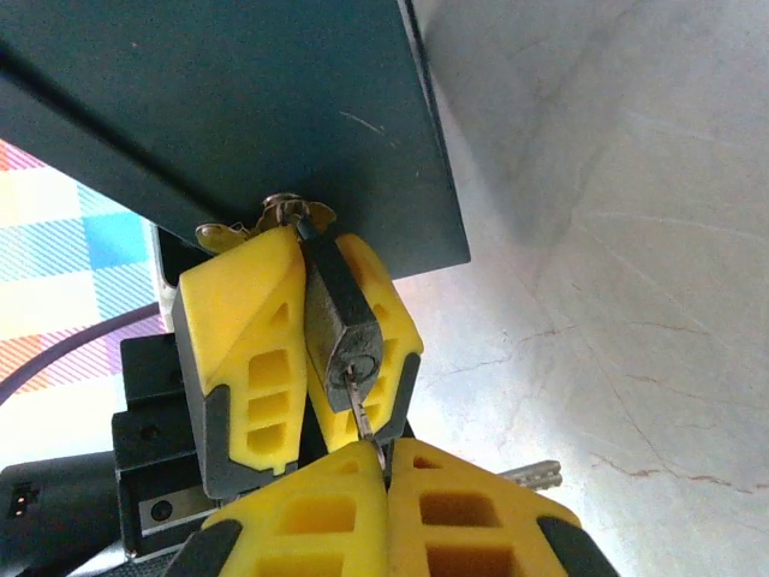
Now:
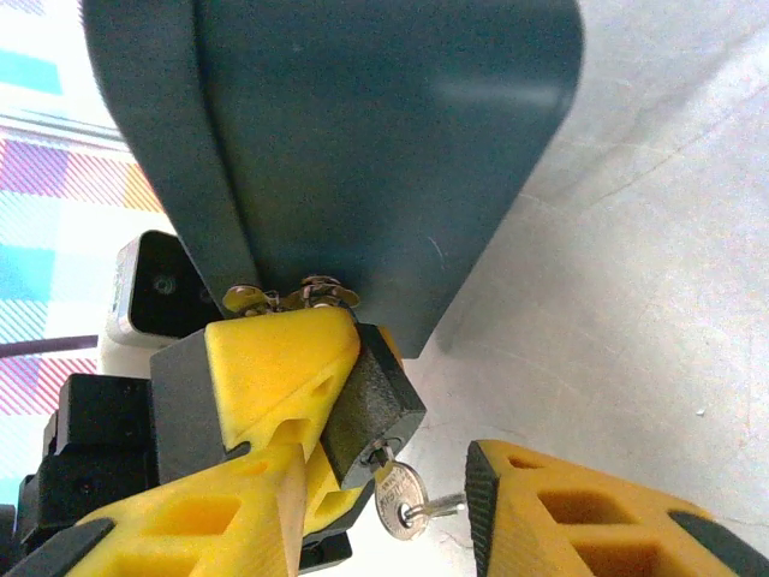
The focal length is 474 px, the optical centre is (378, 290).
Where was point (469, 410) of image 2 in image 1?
[609, 305]
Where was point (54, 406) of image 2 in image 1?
hidden
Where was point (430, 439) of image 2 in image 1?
[556, 346]
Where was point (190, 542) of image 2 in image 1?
on the gripper
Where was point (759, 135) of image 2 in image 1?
out of view
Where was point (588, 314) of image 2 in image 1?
out of view
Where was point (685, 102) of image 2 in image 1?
out of view
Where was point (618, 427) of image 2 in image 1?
out of view
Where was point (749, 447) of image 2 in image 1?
out of view
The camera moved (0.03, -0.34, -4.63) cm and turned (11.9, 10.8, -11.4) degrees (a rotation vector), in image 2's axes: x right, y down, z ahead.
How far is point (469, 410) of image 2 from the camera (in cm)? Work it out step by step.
In image 1: (609, 305)
Lens distortion: small
Without the rotation = (609, 305) rotated by (-11.9, -10.8, 11.4) degrees = (496, 437)
Disparity in x = 496 - 469 = 27 px
Pixels from centre = 496 - 378 = 118 px
Depth = (focal length · move right - pixels from centre · move ahead) / disparity = (474 · 0.03 - 118 · (-4.63)) / 27 = (14.22 - (-546.34)) / 27 = 560.56 / 27 = 20.8 cm
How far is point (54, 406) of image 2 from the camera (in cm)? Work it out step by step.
In image 1: hidden, so can't triangulate
Depth ≈ 72.6 cm
